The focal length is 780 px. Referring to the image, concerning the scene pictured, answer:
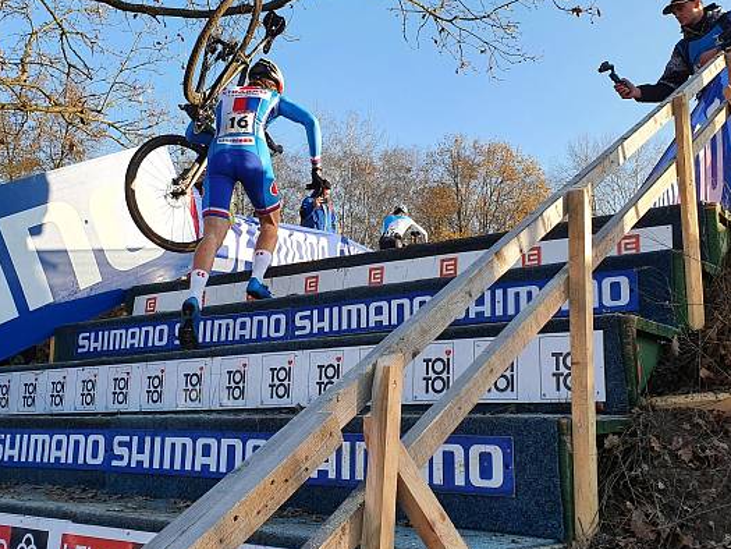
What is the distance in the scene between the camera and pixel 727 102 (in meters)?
4.55

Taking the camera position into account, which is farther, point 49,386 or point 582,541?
point 49,386

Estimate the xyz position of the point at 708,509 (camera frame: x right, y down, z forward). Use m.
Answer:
(1.21, 0.83, 2.72)

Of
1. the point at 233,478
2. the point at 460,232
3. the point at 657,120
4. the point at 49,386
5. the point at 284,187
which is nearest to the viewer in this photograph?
the point at 233,478

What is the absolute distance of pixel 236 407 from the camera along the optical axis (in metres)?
4.33

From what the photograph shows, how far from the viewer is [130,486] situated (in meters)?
3.89

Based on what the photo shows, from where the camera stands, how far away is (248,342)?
16.9ft

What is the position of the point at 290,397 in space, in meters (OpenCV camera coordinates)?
(-0.40, 0.65, 4.14)

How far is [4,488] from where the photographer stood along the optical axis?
4219 millimetres

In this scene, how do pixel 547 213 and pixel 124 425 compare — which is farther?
pixel 124 425

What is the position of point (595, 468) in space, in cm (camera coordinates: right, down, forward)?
(80, 68, 270)

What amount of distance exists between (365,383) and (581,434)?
3.89ft

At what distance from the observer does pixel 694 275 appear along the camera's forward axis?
142 inches

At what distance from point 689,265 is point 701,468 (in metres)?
1.09

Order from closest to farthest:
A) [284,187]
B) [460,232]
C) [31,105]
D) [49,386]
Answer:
[49,386] < [31,105] < [284,187] < [460,232]

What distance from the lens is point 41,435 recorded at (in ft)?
14.2

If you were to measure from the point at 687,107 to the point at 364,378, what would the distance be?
9.25ft

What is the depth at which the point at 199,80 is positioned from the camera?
300 inches

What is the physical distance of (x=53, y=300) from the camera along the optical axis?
6.32 m

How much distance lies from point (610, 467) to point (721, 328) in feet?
3.26

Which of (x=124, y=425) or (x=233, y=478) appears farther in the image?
(x=124, y=425)

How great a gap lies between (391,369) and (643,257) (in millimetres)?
2392

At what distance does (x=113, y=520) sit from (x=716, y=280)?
3.11 m
